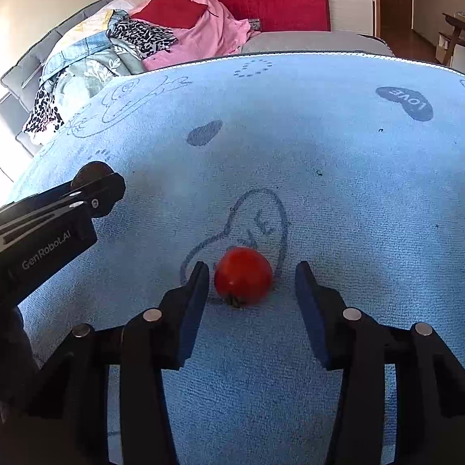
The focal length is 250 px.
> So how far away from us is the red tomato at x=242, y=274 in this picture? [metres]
0.111 m
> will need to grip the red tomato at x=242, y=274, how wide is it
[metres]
0.028 m
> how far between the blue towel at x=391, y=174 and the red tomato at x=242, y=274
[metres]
0.126 m
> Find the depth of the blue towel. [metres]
0.155 m
